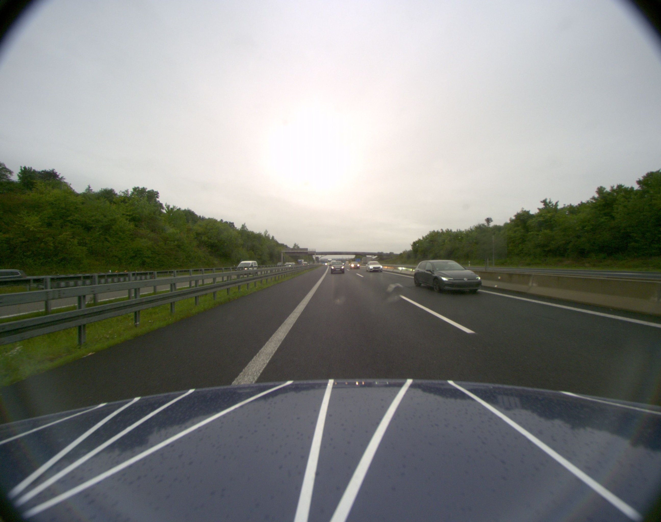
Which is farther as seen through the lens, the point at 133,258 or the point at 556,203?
the point at 556,203

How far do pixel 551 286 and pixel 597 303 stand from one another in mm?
1663

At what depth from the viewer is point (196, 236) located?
52599 millimetres

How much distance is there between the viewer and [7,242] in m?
23.8

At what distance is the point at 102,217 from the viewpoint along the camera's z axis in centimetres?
3251

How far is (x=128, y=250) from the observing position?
34154 millimetres

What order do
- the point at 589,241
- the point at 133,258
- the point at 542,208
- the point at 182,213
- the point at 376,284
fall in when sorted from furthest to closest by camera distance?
the point at 182,213
the point at 542,208
the point at 133,258
the point at 589,241
the point at 376,284

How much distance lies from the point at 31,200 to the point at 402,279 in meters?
45.1

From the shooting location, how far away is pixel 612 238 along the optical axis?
2870cm

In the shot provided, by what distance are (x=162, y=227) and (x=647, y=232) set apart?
231ft

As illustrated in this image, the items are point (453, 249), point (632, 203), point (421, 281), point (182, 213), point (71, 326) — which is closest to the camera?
point (71, 326)

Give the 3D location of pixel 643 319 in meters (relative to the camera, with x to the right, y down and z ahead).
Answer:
(7.53, 1.34, 5.60)

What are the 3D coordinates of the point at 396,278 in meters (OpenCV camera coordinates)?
(5.53, 1.24, 19.82)

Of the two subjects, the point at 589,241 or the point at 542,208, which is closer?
the point at 589,241

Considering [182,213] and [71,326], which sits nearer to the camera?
[71,326]

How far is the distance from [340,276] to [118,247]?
115 ft

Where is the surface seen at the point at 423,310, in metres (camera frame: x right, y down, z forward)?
(3.04, 1.54, 7.69)

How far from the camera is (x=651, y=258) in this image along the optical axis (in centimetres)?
2458

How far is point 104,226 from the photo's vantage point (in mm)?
35394

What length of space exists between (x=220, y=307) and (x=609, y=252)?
43.9m

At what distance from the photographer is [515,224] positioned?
142 feet

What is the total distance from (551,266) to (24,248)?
65693 mm

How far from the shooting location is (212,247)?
5924 centimetres
